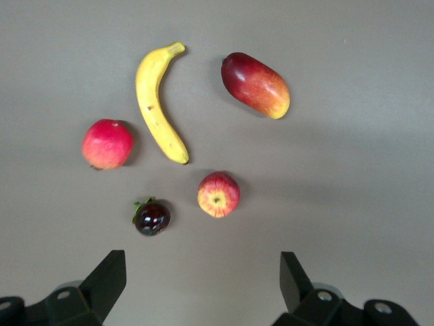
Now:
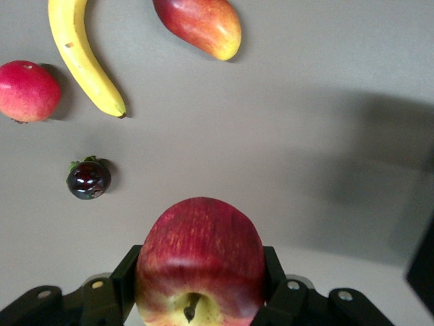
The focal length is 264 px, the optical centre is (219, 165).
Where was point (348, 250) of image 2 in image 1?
[377, 276]
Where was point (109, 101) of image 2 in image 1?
[178, 151]
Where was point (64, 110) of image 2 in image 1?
[131, 158]
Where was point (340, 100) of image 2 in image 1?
[366, 148]
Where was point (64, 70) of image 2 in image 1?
[138, 126]
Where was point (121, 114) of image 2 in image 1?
[185, 161]
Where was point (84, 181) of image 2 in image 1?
[150, 220]
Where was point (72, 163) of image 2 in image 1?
[136, 203]
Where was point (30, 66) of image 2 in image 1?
[116, 124]
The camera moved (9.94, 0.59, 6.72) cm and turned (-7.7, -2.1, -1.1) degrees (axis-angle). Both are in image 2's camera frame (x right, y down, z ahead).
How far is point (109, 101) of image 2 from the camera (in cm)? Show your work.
Same point in image 1: (178, 151)
Lens distortion: small
Without the rotation = (178, 151) rotated by (7.7, 2.1, 1.1) degrees = (188, 114)
Parallax in x = 188 - 109 = 79 px
Pixels from centre = 188 - 219 = -31 px
Depth = (focal length * move right - pixels from centre * move ahead) / parallax = (264 * 9.94 - (-31) * 6.72) / 79 = (2624.16 - (-208.32)) / 79 = 2832.48 / 79 = 35.9 cm
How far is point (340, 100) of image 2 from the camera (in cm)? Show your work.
Same point in image 1: (366, 148)
Lens distortion: small
Without the rotation = (366, 148) rotated by (7.7, 2.1, 1.1) degrees = (382, 114)
Parallax in x = 382 - 340 = 42 px
Pixels from centre = 382 - 219 = 163 px
Depth = (focal length * move right - pixels from centre * move ahead) / parallax = (264 * 9.94 - 163 * 6.72) / 42 = (2624.16 - 1095.36) / 42 = 1528.8 / 42 = 36.4 cm
